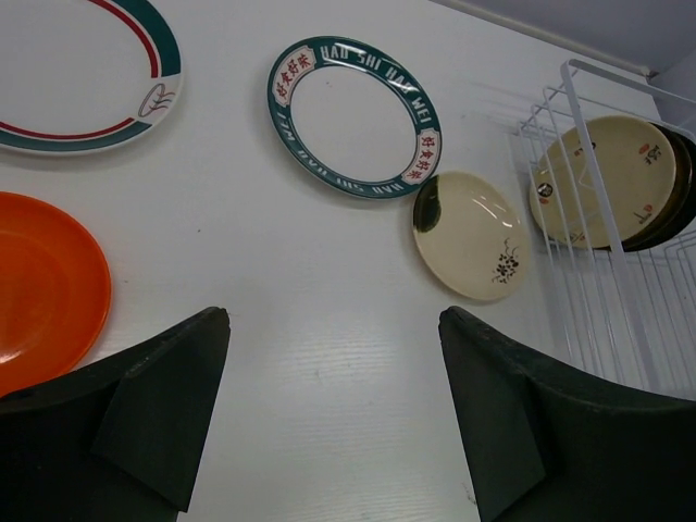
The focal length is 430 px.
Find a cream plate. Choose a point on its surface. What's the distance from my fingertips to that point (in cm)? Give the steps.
Where the fingertips would meet: pixel (334, 313), depth ≈ 14.9 cm
Cream plate: pixel (472, 239), depth ≈ 47.5 cm
Forward = object depth − fingertip depth = 47.5 − 14.9 = 32.6 cm
Right of the fingertips ≈ 14.1 cm
Down from the fingertips ≈ -4.7 cm
Straight-line distance = √(forward² + right² + down²) = √(32.6² + 14.1² + (-4.7)²) = 35.8 cm
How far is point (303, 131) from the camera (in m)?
0.428
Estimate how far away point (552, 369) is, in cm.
8.9
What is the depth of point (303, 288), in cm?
37.9
